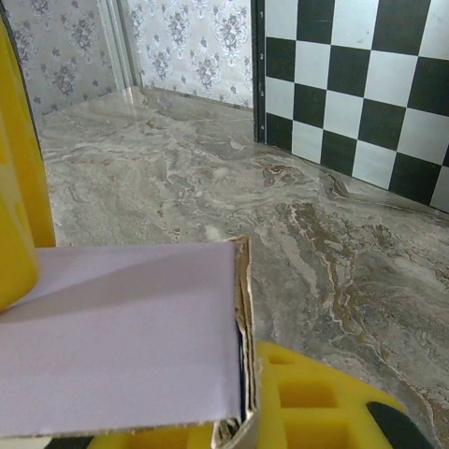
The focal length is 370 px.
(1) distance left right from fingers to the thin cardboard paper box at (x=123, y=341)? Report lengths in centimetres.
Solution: left by 1.8 cm
